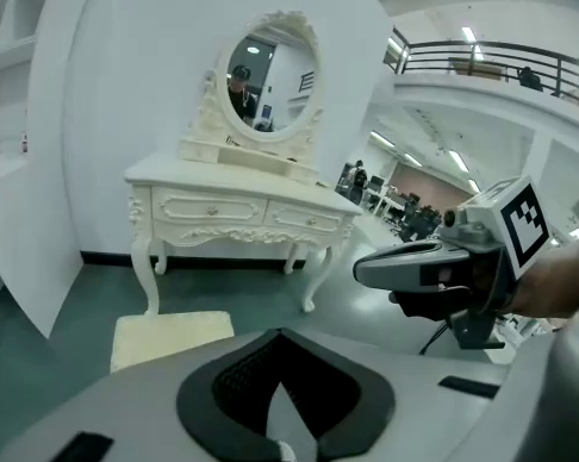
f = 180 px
Operator: i need the depth for the point at (200, 91)
Tell me briefly.
Robot: 609 mm from the camera.
Operator: I'd like the distance from the camera to the point at (350, 120). Tell me briefly.
Robot: Looks like 964 mm.
Operator: the depth at the stool located at (170, 337)? Answer in a sentence.
Robot: The depth is 389 mm.
Operator: At what distance from the camera does the table located at (236, 198) appear? Answer in a sentence.
Robot: The camera is 546 mm from the table located at (236, 198).
